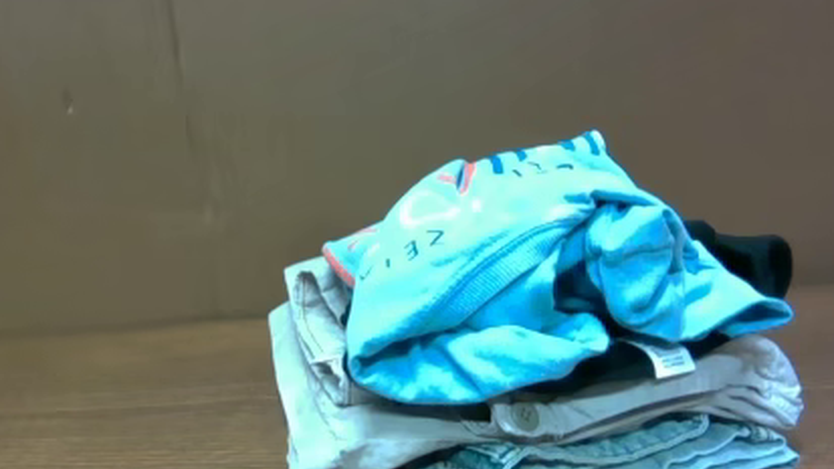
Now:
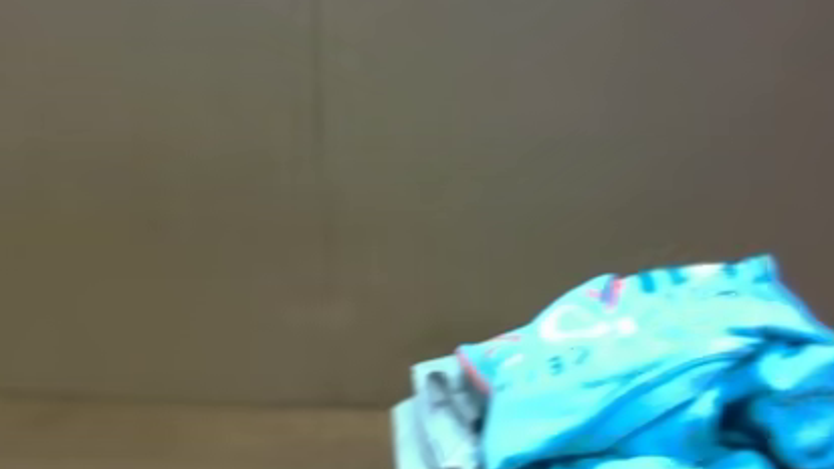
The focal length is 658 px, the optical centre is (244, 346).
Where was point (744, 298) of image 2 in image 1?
[578, 169]
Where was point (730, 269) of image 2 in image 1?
[568, 144]
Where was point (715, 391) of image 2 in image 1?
[554, 257]
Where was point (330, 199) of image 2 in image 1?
[187, 100]
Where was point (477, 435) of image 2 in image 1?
[344, 327]
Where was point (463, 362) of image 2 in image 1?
[329, 259]
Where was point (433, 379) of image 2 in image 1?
[303, 279]
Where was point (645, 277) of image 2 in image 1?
[494, 159]
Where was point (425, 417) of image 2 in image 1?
[297, 318]
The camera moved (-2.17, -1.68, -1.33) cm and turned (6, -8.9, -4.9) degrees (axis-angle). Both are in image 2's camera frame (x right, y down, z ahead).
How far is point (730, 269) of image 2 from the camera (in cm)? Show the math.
Same point in image 1: (568, 144)
Lens distortion: small
Corrected for the turn = (568, 144) rotated by (-6, 8.9, 4.9) degrees = (711, 236)
Shift in y = 236 - 269 = -33 px
Pixels from centre = 236 - 346 = -110 px
Depth = (focal length * move down - pixels from centre * move ahead) / shift = (658 * (-1.68) - (-110) * (-1.33)) / (-33) = (-1105.44 - 146.3) / (-33) = -1251.74 / (-33) = 37.9 cm
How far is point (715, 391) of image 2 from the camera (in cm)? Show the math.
Same point in image 1: (554, 257)
Lens distortion: small
Corrected for the turn = (554, 257) rotated by (-6, 8.9, 4.9) degrees = (691, 355)
Shift in y = 355 - 391 = -36 px
Pixels from centre = 355 - 346 = 9 px
Depth = (focal length * move down - pixels from centre * move ahead) / shift = (658 * (-1.68) - 9 * (-1.33)) / (-36) = (-1105.44 - (-11.97)) / (-36) = -1093.47 / (-36) = 30.4 cm
